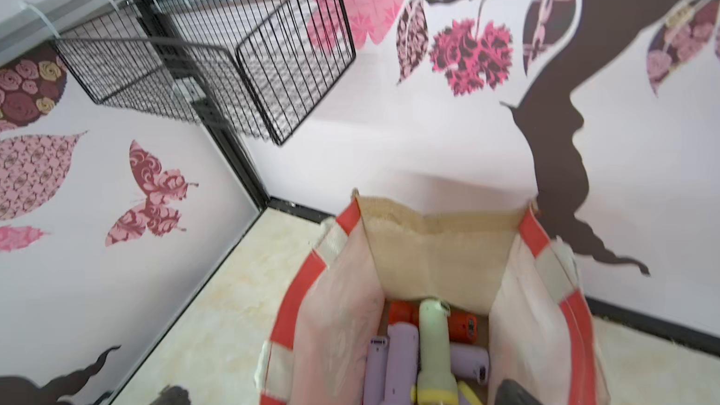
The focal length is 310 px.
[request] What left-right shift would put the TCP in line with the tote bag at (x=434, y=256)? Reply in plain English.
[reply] The arm's lateral step to align the jaws with the tote bag at (x=434, y=256) is 4.0 inches to the right.
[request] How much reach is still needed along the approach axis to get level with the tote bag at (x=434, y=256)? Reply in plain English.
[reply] The axial distance from the jaws to the tote bag at (x=434, y=256) is 9.4 inches.
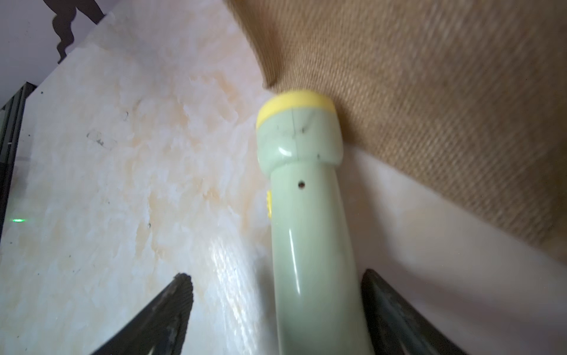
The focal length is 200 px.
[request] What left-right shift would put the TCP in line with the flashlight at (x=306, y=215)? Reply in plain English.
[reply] The arm's lateral step to align the jaws with the flashlight at (x=306, y=215) is 0.5 inches to the right.
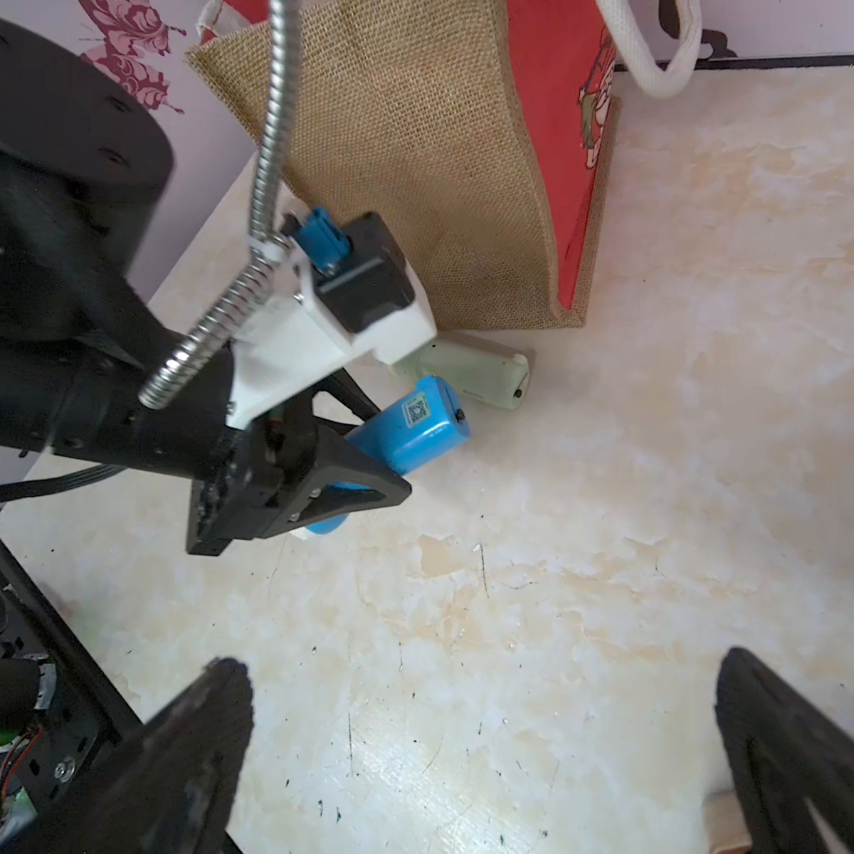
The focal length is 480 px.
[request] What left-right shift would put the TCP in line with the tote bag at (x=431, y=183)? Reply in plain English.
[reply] The arm's lateral step to align the jaws with the tote bag at (x=431, y=183) is 1.4 inches to the left.
